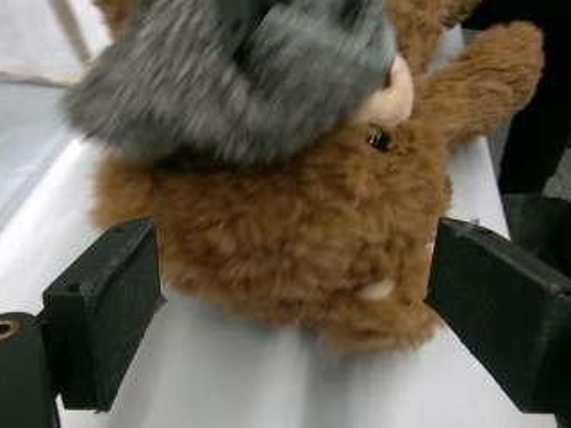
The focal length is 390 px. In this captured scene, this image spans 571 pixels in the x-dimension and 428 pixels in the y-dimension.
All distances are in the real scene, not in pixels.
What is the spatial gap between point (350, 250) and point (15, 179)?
0.241 meters

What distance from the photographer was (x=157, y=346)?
18.5 cm

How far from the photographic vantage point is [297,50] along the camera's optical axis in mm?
97

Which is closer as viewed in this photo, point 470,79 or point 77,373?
point 77,373

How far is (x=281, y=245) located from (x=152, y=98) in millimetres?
60

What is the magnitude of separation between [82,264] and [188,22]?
0.067m

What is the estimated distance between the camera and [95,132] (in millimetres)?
104

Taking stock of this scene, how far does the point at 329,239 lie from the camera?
0.126 metres

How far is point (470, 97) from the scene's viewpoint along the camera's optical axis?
0.681 feet

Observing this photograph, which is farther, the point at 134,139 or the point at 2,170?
the point at 2,170

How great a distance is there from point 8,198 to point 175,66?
8.32 inches

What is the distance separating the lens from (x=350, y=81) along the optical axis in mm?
99

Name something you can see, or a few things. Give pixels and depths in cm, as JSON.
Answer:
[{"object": "grey cloth", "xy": [239, 81], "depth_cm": 10.0}]

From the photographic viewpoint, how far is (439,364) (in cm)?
18.2

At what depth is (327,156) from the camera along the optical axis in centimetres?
12.5

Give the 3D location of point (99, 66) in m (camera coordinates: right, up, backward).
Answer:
(-0.053, 0.042, -0.106)

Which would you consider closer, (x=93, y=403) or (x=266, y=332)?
(x=93, y=403)

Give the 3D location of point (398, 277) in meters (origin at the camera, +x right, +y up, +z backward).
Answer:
(0.041, -0.023, -0.145)
